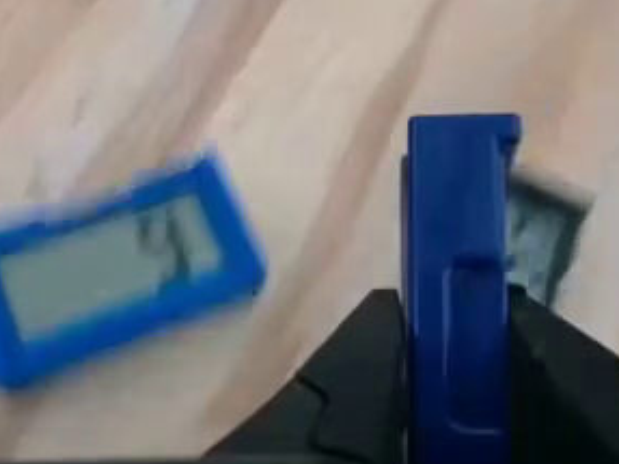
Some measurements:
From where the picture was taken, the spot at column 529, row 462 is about 8.1 centimetres away.
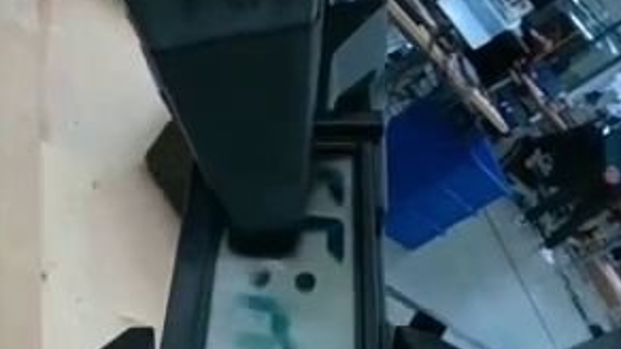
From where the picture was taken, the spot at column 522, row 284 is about 504.2 centimetres away.
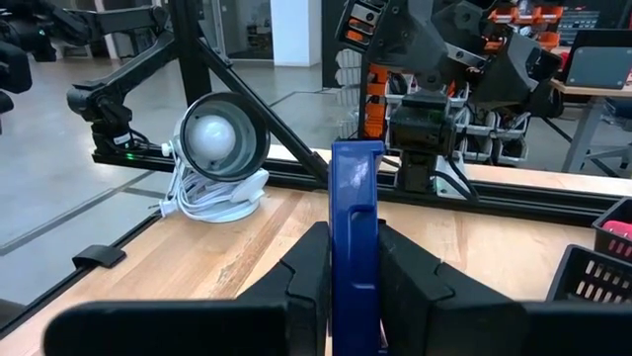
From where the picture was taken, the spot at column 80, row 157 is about 286.1 centimetres away.
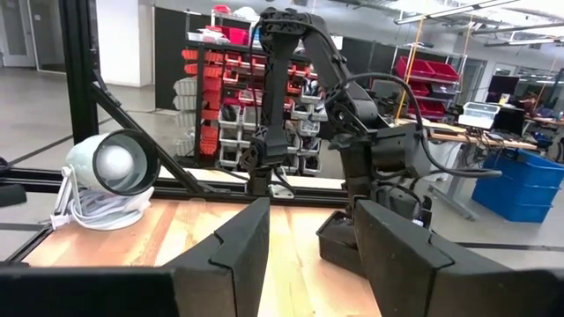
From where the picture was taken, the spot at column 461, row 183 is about 287.5 centimetres away.
